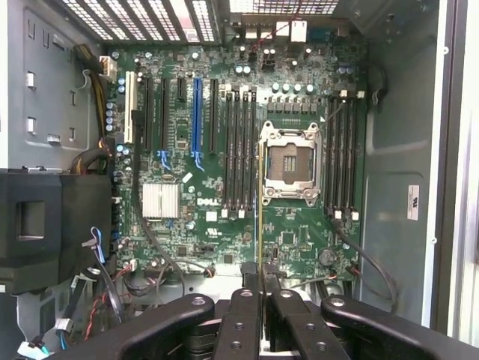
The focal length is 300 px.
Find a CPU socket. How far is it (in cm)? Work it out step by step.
Location: (292, 155)
Edges: (288, 198), (291, 129)
Apparent size = √((291 - 288)² + (198 - 129)²) = 69 px
Real size ≈ 8.4 cm
Depth = focal length × real size / apparent size = 300 × 8.4 / 69 = 36.5 cm
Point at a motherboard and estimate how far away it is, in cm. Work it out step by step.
Location: (251, 148)
Edges: (116, 152), (363, 156)
Apparent size = √((363 - 116)² + (156 - 152)²) = 247 px
Real size ≈ 30.6 cm
Depth = focal length × real size / apparent size = 300 × 30.6 / 247 = 37.2 cm
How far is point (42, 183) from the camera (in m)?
0.24
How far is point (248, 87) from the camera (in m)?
0.35
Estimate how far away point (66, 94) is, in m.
0.30
